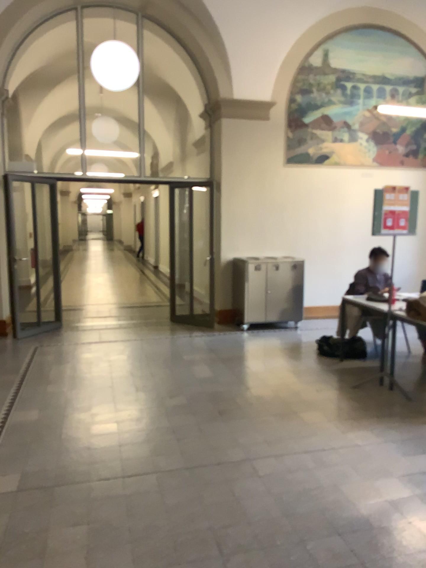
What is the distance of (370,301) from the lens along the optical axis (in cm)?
464

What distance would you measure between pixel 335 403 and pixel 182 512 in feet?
6.18

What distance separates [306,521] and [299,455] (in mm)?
684

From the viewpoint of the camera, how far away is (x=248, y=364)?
195 inches

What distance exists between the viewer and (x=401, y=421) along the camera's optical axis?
359 centimetres

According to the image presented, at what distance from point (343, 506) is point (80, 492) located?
4.81 feet

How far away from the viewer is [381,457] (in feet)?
10.00

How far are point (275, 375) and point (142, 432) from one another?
1.67m

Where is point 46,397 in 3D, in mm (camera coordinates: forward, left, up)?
(4043, 1428, -1030)

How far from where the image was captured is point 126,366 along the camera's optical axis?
190 inches

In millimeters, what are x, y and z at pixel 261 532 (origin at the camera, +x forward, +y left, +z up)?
(2326, -247, -1264)

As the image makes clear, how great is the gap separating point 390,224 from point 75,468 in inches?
123

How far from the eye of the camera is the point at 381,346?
4355 millimetres

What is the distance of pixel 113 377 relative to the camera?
4516 millimetres

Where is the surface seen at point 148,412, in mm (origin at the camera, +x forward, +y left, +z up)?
(3742, 507, -1077)

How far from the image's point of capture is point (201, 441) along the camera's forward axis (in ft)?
10.7

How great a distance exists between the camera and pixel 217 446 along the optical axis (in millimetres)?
3211
